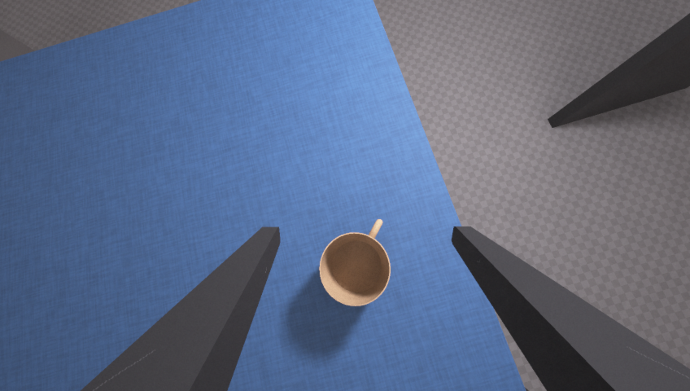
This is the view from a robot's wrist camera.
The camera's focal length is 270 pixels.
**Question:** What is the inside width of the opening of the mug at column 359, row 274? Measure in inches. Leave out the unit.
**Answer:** 3.5

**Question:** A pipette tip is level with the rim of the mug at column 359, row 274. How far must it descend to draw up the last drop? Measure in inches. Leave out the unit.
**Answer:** 2.9

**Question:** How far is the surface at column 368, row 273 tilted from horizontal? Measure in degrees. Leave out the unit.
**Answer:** 0

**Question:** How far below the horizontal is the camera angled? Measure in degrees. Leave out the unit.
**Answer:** 77

